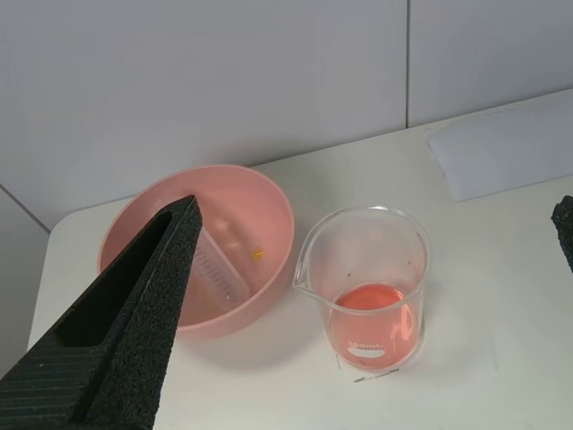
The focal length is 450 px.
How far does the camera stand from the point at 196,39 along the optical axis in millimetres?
377

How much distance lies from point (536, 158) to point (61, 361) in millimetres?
450

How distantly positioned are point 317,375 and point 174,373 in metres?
0.115

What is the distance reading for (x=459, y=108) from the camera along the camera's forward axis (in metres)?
0.475

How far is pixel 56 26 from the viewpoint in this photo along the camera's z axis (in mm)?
354

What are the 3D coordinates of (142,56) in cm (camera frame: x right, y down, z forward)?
(-11.4, -12.8, 38.1)

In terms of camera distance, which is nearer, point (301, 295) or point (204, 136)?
point (301, 295)

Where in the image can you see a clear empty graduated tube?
(216, 276)

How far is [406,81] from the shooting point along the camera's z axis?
0.441m

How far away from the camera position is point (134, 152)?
454 millimetres

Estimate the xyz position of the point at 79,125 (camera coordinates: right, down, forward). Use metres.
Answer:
(-0.179, -0.078, 0.420)

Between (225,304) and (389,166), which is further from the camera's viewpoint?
(389,166)

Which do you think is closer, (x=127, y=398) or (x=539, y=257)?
(x=127, y=398)

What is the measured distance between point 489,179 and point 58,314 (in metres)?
0.415

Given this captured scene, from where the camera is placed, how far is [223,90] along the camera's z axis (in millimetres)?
417

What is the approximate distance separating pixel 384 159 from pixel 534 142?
152 mm

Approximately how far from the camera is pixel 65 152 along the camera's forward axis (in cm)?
44.0

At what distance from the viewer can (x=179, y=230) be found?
0.360 feet
